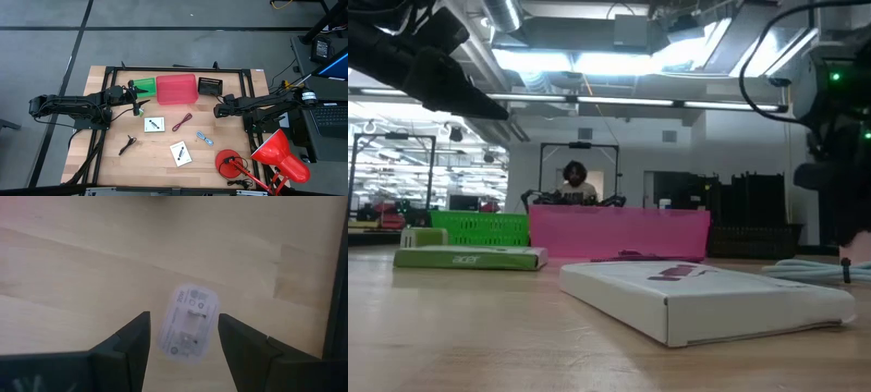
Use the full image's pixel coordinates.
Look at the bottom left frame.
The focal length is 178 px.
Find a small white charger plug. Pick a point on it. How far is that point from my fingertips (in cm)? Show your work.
Where the fingertips would meet: at (190, 323), depth ≈ 10.9 cm
Small white charger plug: at (188, 325), depth ≈ 13.4 cm
Ahead = object depth - fingertip depth = 13.4 - 10.9 = 2.5 cm
Right of the fingertips ≈ 0.1 cm
Down from the fingertips ≈ 0.6 cm
Straight-line distance = √(ahead² + right² + down²) = √(2.5² + 0.1² + 0.6²) = 2.6 cm
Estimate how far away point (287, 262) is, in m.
0.143
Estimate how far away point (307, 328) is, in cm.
14.0
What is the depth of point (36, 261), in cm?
13.0
